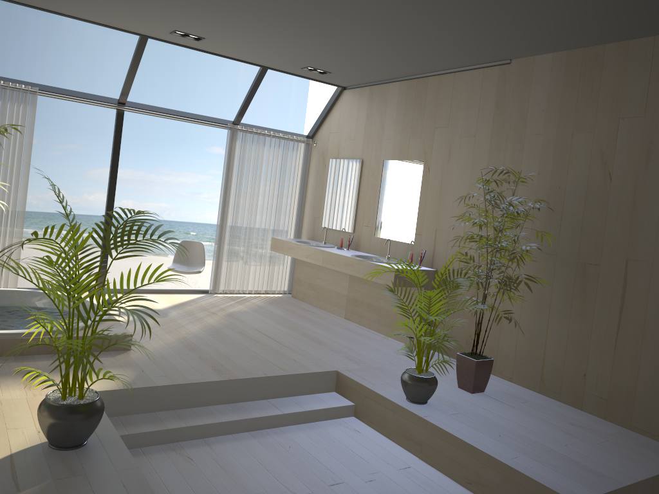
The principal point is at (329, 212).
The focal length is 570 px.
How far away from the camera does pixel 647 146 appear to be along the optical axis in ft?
13.1

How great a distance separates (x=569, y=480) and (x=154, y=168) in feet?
49.5

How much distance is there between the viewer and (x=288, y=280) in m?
7.54

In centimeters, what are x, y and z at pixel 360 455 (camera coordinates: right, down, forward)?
(19, 155, 363)

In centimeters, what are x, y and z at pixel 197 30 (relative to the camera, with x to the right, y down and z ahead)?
(-123, -170, 531)

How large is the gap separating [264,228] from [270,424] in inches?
143

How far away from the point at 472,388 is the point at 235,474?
6.40 feet

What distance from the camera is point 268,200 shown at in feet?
23.8

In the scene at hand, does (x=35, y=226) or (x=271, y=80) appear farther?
(x=271, y=80)

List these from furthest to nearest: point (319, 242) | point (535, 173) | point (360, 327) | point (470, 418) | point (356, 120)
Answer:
point (319, 242) > point (356, 120) > point (360, 327) > point (535, 173) > point (470, 418)

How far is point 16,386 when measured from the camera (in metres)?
3.42

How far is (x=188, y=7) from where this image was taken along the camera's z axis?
464cm

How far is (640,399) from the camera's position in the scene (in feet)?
12.8

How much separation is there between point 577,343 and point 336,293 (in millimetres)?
2980

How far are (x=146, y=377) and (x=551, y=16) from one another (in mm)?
3679

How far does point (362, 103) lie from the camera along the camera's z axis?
22.3 ft

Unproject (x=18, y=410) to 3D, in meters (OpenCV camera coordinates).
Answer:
(-1.68, 1.07, 3.08)

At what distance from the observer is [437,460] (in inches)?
140

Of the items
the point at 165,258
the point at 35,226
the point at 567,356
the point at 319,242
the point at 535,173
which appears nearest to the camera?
the point at 567,356

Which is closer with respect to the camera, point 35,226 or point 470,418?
point 470,418

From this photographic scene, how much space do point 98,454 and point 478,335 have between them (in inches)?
112

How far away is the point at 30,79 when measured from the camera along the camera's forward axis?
48.6 ft
